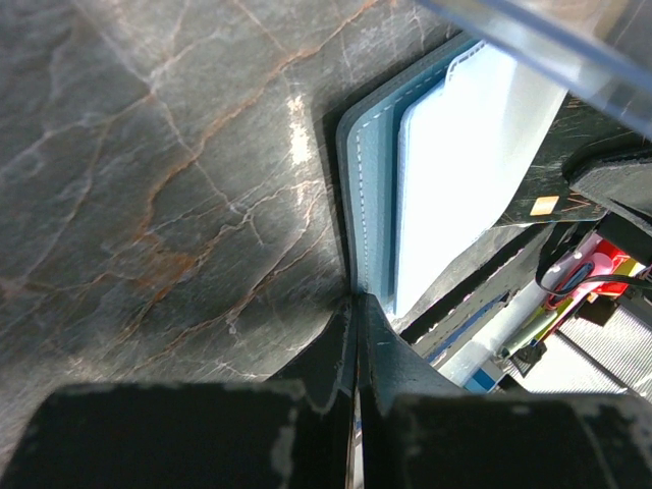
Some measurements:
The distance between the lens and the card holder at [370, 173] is 10.1cm.
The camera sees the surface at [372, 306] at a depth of 12.5cm.
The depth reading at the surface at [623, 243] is 36.8cm.
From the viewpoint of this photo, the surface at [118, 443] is 3.2cm away.
